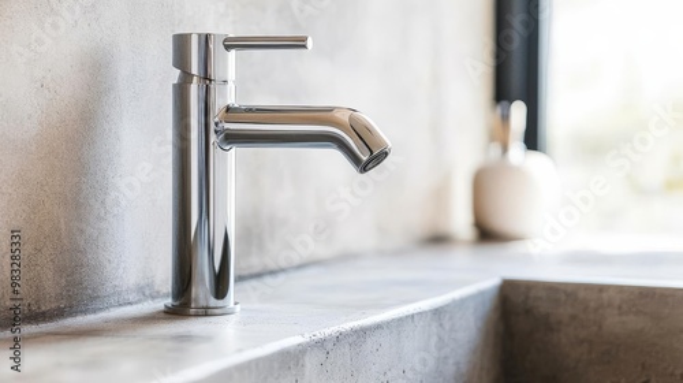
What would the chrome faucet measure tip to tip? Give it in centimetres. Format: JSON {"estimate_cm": 19.7}
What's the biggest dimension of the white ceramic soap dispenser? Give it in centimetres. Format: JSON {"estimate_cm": 14.2}
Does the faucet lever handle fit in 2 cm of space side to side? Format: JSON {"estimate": true}
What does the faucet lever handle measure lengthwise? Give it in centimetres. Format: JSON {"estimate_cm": 5.9}
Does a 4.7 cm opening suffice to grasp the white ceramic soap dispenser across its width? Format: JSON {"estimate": false}
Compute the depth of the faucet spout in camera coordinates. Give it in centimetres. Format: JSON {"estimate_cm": 102.3}
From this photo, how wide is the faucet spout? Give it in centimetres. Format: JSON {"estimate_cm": 2.6}
